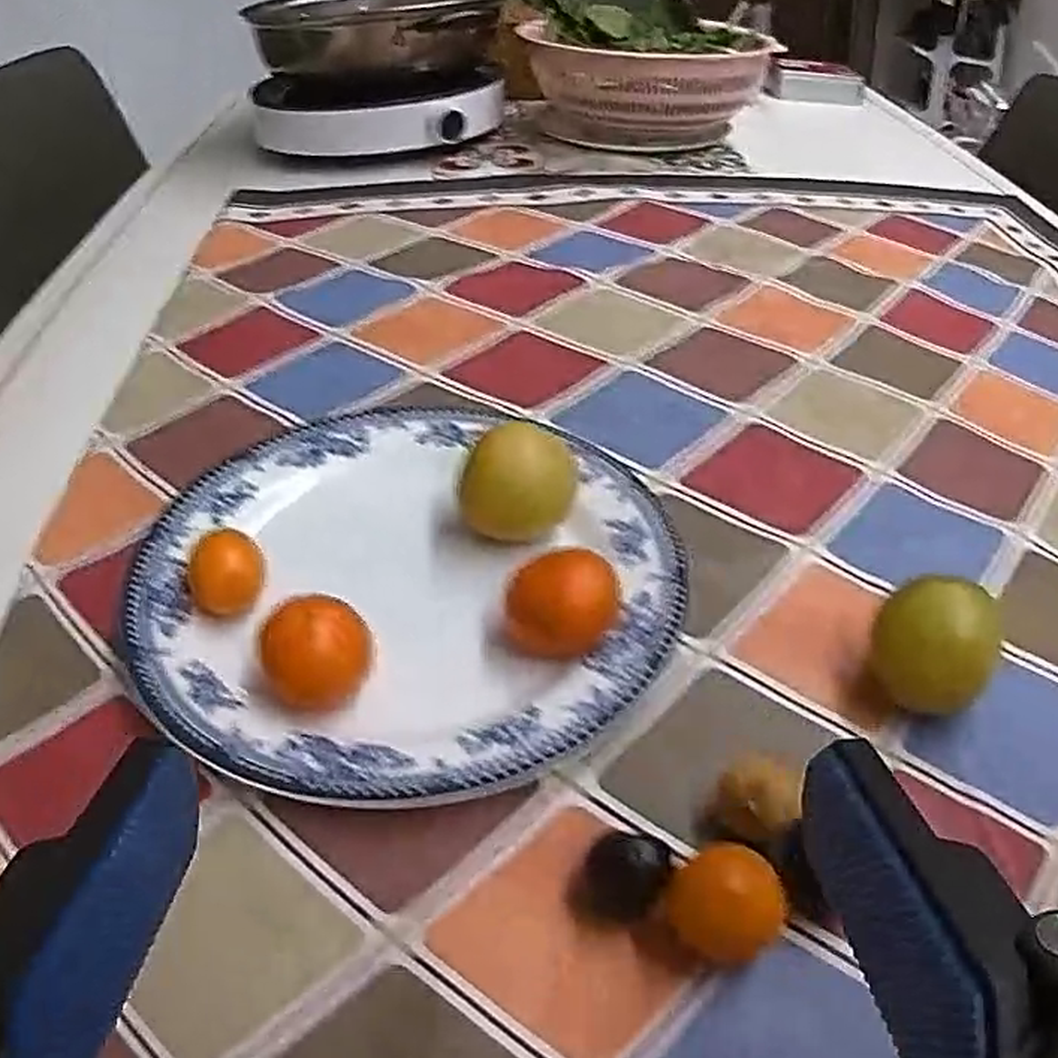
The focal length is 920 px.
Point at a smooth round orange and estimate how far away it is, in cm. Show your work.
Location: (315, 641)
Endpoints: (315, 596), (315, 711)
Span in the image = 711 - 596 = 115 px
Actual span ≈ 3.9 cm
Distance = focal length * actual span / span in the image = 920 * 3.9 / 115 = 31.2 cm
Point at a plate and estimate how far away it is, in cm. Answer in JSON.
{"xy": [347, 506], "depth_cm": 39.7}
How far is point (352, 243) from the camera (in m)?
0.649
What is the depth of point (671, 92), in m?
0.739
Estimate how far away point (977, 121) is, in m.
1.782
